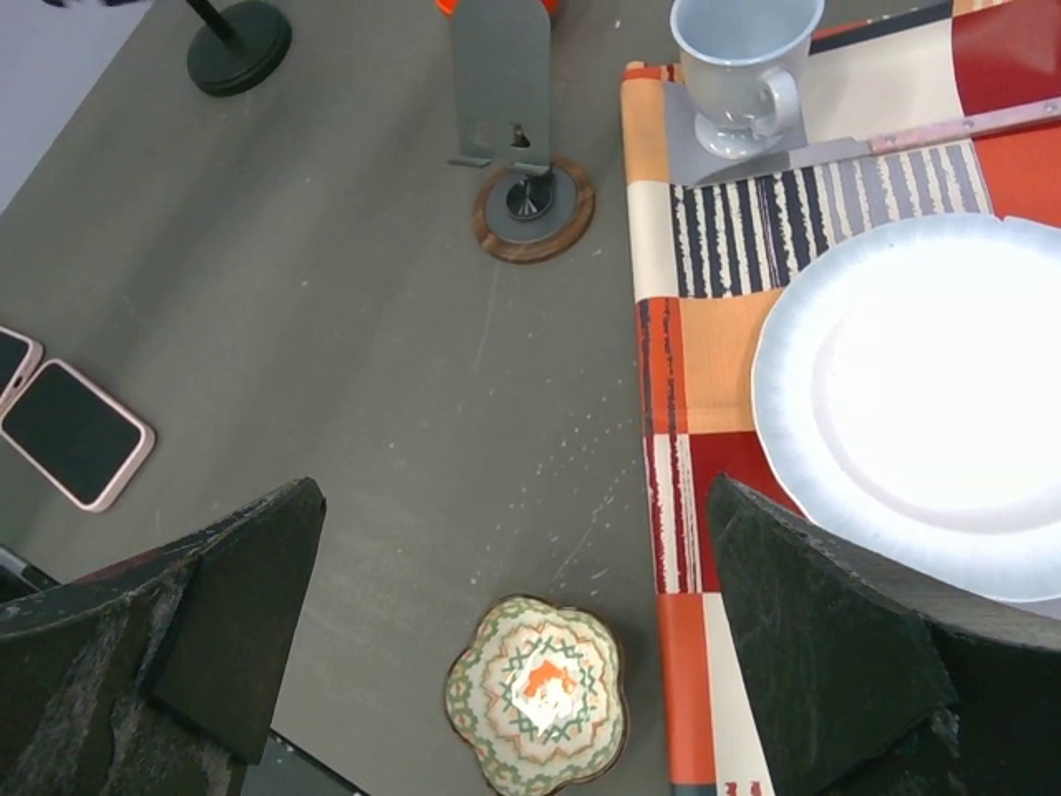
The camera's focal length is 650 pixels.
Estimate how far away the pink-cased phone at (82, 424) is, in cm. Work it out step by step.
Real size ≈ 7.8 cm
Opposite edges: (44, 474), (106, 394)
Size in pixels = √((106 - 44)² + (474 - 394)²) = 101 px
Distance from the camera = focal length × real size / size in pixels = 650 × 7.8 / 101 = 50.2 cm
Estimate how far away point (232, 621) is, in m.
0.104
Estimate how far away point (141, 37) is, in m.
0.714
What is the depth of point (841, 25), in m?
0.460
